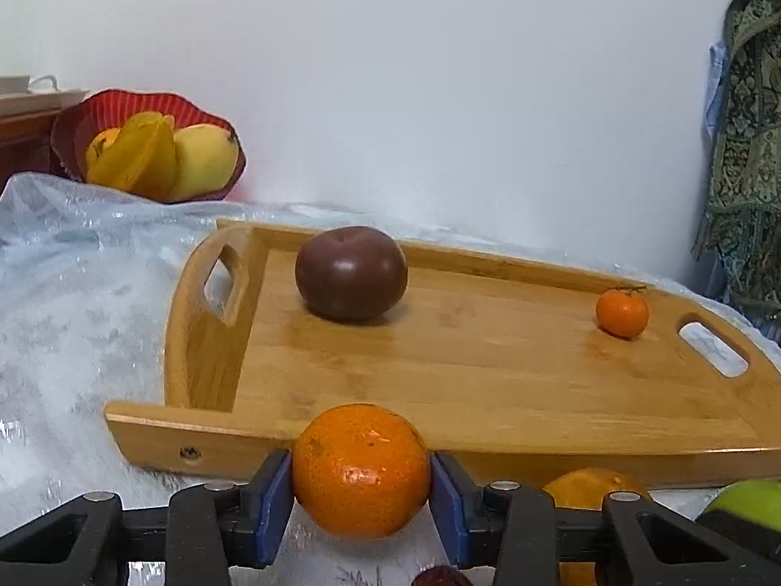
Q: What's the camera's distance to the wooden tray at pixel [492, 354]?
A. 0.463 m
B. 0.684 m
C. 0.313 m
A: C. 0.313 m
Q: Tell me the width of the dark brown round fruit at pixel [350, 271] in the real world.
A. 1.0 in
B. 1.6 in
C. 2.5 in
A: C. 2.5 in
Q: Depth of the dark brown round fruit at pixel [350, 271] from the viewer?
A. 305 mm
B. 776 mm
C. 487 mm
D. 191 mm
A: A. 305 mm
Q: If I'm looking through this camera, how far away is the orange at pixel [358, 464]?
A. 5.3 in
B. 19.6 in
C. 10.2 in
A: A. 5.3 in
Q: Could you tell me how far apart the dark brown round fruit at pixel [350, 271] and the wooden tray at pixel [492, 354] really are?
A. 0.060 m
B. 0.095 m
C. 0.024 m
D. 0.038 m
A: B. 0.095 m
